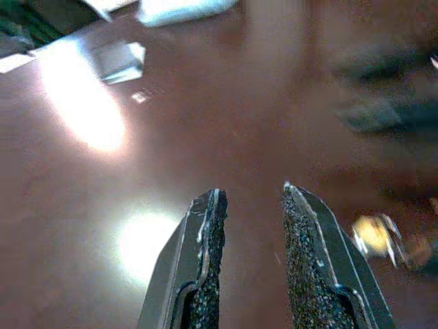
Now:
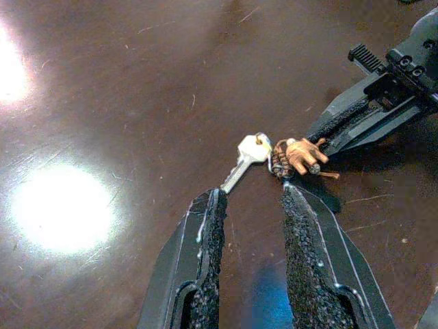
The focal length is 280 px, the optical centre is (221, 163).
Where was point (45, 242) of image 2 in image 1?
hidden
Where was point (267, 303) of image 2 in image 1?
out of view
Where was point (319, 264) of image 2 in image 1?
on the gripper
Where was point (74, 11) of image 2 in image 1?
[199, 110]
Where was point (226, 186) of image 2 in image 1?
hidden
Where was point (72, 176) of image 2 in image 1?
hidden
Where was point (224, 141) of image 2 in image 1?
hidden
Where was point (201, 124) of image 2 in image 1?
hidden
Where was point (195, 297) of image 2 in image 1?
on the gripper
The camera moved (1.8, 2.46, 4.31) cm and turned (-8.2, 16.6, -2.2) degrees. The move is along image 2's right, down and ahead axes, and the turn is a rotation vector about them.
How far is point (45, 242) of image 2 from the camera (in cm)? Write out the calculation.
Same point in image 1: hidden, so can't triangulate
Depth ≈ 15.0 cm
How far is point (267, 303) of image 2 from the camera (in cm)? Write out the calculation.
Same point in image 1: out of view, so can't triangulate
Depth ≈ 14.6 cm
